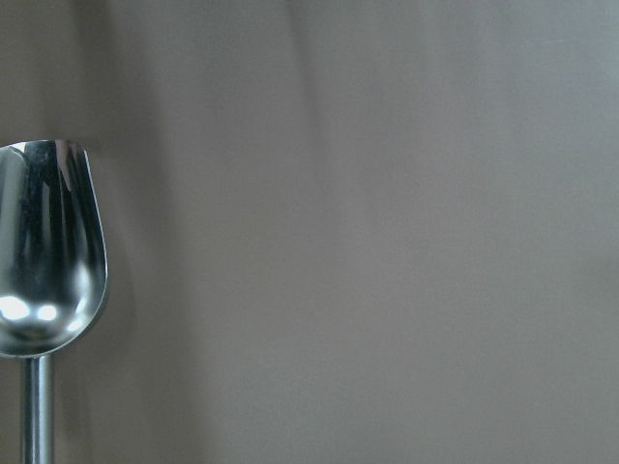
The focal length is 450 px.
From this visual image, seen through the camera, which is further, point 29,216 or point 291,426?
point 291,426

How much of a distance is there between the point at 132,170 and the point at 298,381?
0.20 meters

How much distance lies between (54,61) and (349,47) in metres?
0.22

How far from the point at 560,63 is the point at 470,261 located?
0.562ft

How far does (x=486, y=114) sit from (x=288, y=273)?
0.20 metres

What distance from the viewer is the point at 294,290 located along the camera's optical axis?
0.34 metres

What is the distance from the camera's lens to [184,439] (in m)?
0.34

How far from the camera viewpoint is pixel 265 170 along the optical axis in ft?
1.10

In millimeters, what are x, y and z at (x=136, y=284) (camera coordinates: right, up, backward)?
(-129, -40, -333)

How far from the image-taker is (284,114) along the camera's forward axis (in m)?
0.34

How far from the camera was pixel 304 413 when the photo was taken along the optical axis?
34.5 cm

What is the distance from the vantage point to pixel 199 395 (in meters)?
0.34

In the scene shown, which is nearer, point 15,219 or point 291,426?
point 15,219

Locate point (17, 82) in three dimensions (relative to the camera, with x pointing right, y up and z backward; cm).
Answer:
(-21.2, 10.7, -32.2)

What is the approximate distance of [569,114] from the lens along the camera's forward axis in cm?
35.3

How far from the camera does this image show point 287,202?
1.112ft

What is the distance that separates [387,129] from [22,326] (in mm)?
289

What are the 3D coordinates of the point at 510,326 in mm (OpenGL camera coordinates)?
(158, -76, -355)

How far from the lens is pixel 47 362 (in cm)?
29.0

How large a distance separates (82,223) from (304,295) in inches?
6.49
